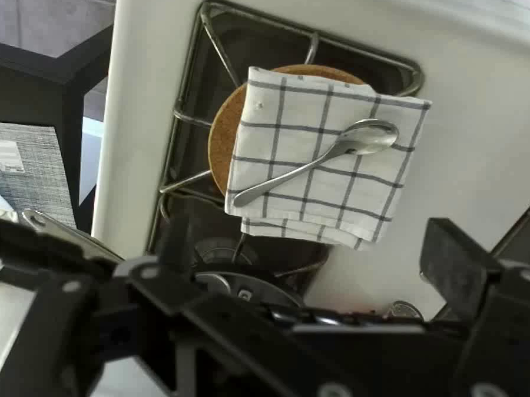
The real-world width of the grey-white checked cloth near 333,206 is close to 15.5 cm.
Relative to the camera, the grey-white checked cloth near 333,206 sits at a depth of 42.0 cm.
